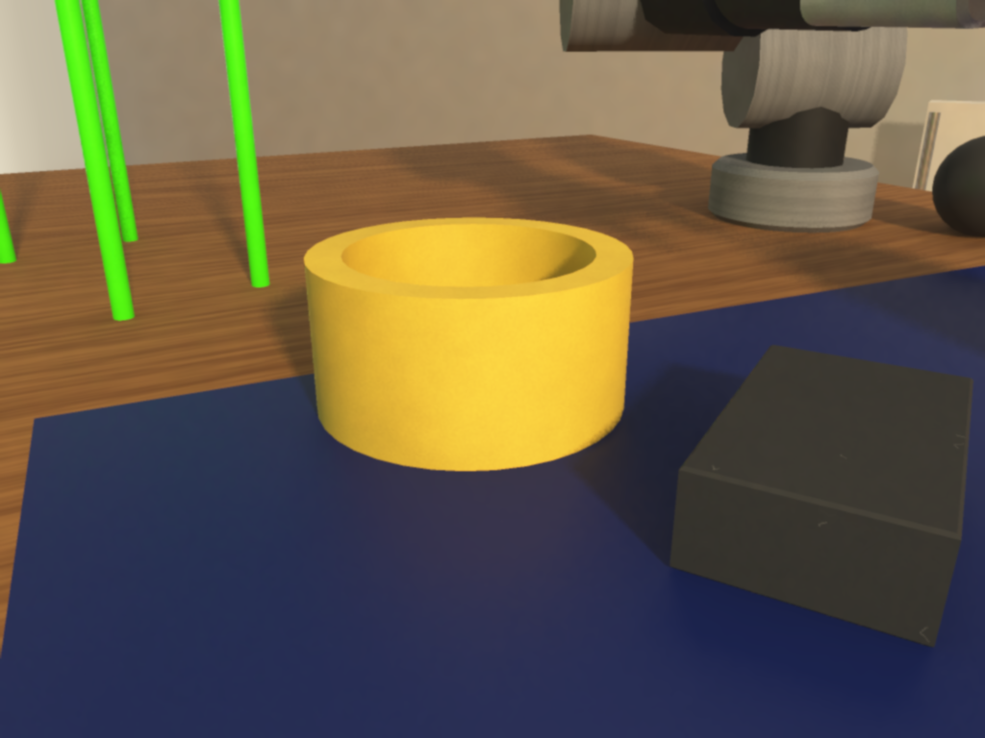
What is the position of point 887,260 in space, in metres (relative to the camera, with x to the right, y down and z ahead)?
(0.204, -0.056, 0.424)

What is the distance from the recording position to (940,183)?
18.26 inches

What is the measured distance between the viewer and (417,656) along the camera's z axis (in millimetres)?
154

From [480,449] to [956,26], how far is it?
182 millimetres

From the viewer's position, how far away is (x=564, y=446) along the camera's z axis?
225 millimetres

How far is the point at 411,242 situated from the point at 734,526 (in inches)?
6.06

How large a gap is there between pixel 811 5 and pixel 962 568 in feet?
0.624

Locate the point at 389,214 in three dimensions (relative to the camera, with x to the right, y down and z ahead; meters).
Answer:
(-0.068, -0.101, 0.536)

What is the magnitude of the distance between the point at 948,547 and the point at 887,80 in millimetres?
396

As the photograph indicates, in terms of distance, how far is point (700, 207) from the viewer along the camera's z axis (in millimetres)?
558

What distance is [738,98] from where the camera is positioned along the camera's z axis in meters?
0.494

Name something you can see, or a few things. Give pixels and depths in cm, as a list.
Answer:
- box (832, 490): 16.0 cm

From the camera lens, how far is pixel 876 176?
1.602ft

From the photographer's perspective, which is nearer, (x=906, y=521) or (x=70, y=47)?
(x=906, y=521)

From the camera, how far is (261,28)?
12.239 ft

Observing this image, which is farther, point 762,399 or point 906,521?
point 762,399

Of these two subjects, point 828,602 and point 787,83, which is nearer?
point 828,602

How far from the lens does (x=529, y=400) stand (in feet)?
0.704
